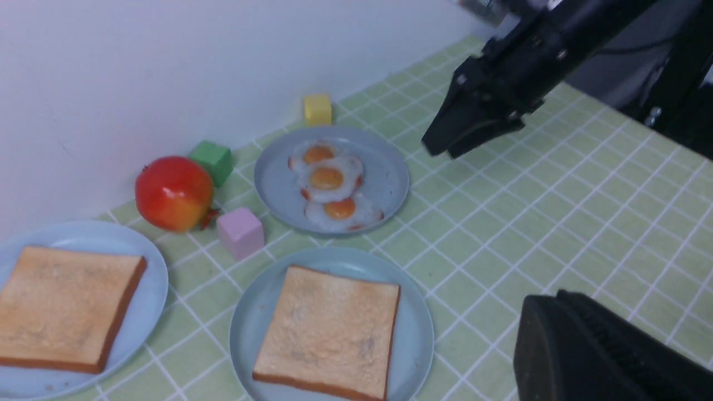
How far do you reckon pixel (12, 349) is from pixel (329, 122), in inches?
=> 17.0 inches
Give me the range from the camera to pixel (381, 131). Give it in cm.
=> 70.7 centimeters
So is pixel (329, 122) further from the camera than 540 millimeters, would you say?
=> yes
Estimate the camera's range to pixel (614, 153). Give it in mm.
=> 712 millimeters
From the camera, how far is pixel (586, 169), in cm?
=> 68.3 centimeters
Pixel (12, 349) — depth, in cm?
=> 42.5 centimeters
